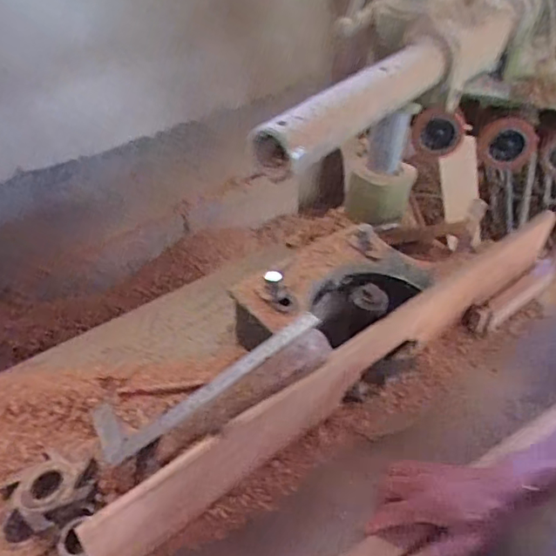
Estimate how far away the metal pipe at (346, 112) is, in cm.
60.6
